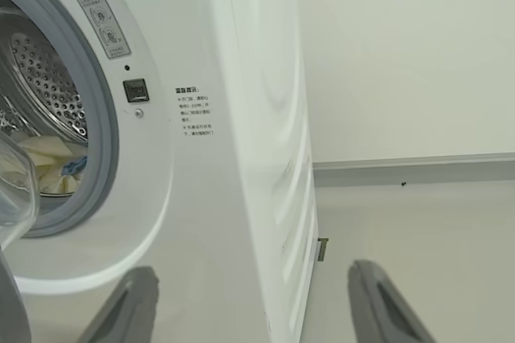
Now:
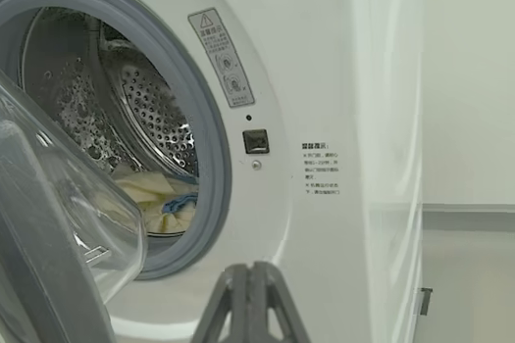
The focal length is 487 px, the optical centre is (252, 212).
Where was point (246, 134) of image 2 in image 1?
[126, 84]
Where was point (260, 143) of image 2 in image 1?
[140, 92]
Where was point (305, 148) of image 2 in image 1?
[178, 92]
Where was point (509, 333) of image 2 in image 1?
[393, 269]
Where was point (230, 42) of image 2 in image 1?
out of view
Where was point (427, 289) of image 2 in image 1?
[323, 239]
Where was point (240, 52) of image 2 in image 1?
[112, 5]
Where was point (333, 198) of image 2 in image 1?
[207, 138]
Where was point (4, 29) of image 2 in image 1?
out of view
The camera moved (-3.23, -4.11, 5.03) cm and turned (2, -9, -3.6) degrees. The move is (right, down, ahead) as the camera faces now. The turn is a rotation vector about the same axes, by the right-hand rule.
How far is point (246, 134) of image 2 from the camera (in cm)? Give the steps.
Same point in image 1: (126, 84)
Lens distortion: small
Without the rotation = (126, 84) rotated by (-2, 9, 3.6) degrees = (213, 100)
Shift in y = 100 - 134 = -34 px
Pixels from centre = 100 - 212 = -112 px
Depth = (focal length * move down - pixels from centre * move ahead) / shift = (487 * (-4.11) - (-112) * 5.03) / (-34) = (-2001.57 - (-563.36)) / (-34) = -1438.21 / (-34) = 42.3 cm
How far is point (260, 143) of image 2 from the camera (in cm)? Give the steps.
Same point in image 1: (140, 92)
Lens distortion: small
Without the rotation = (140, 92) rotated by (-2, 9, 3.6) degrees = (226, 108)
Shift in y = 108 - 143 = -35 px
Pixels from centre = 108 - 212 = -104 px
Depth = (focal length * move down - pixels from centre * move ahead) / shift = (487 * (-4.11) - (-104) * 5.03) / (-35) = (-2001.57 - (-523.12)) / (-35) = -1478.45 / (-35) = 42.2 cm
